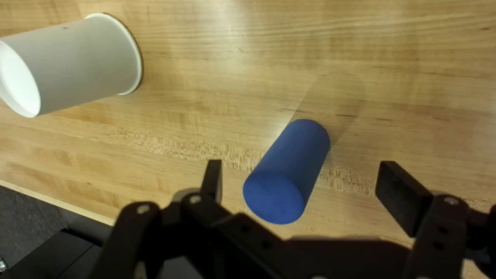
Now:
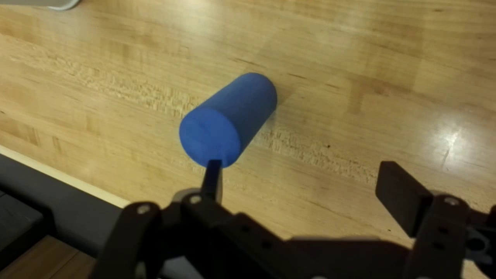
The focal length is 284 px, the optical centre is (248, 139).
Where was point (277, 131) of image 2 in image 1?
[336, 170]
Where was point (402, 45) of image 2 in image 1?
[453, 68]
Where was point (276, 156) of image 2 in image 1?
[339, 194]
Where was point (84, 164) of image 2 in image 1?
hidden
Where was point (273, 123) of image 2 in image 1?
[330, 163]
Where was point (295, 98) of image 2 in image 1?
[347, 136]
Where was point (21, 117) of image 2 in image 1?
[104, 185]
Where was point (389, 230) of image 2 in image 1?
hidden
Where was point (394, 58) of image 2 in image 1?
[447, 82]
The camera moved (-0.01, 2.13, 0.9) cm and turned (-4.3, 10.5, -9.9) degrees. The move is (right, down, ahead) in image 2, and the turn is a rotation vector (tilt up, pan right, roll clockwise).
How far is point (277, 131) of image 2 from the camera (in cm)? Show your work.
In image 1: (336, 170)
Lens distortion: small
Without the rotation = (336, 170) rotated by (4.3, -10.5, 9.9) degrees = (277, 158)
Shift in y = 158 − 131 = 27 px
Pixels from centre = 158 − 139 = 19 px
Depth = (focal length × move down − pixels from centre × move ahead) / shift = (284 × 2.13 − 19 × 0.9) / 27 = (604.92 − 17.1) / 27 = 587.82 / 27 = 21.8 cm
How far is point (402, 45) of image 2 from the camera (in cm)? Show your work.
In image 1: (453, 68)
Lens distortion: small
Without the rotation = (453, 68) rotated by (4.3, -10.5, 9.9) degrees = (395, 83)
Shift in y = 83 − 45 = 38 px
Pixels from centre = 83 − 139 = -56 px
Depth = (focal length × move down − pixels from centre × move ahead) / shift = (284 × 2.13 − (-56) × 0.9) / 38 = (604.92 − (-50.4)) / 38 = 655.32 / 38 = 17.2 cm
